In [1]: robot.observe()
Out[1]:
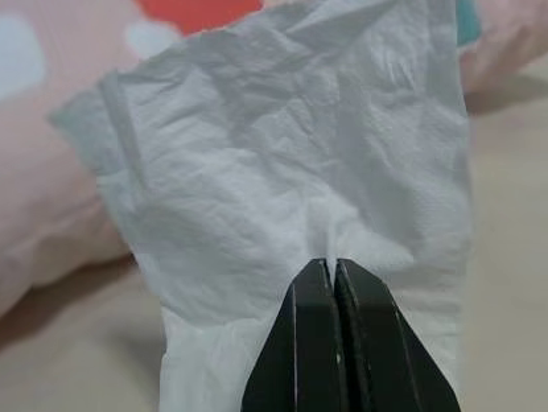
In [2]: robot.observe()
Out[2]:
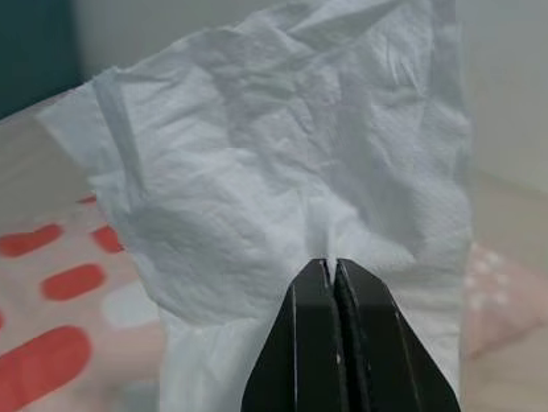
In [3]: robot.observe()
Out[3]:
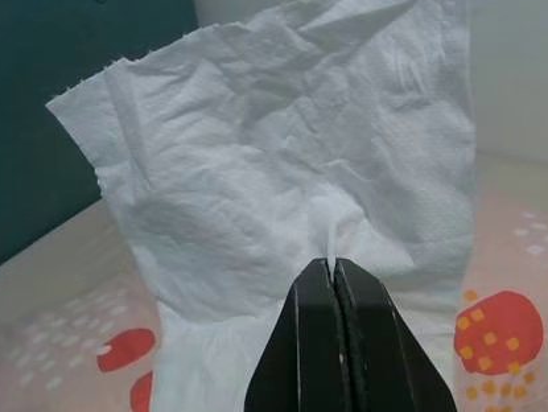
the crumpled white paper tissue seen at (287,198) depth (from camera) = 131 mm.
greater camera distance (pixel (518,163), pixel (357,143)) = Pixel (518,163).
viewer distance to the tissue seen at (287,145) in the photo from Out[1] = 130 mm.
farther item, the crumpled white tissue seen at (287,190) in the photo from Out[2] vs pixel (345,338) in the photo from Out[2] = The crumpled white tissue seen at (287,190) in the photo from Out[2].
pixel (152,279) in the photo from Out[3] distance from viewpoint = 141 mm.
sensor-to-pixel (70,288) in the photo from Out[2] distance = 420 mm.
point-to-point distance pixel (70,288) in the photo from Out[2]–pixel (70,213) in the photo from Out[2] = 134 mm.
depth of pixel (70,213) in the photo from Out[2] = 534 mm.
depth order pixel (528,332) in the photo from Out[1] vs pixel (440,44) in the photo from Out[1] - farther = Pixel (528,332) in the photo from Out[1].
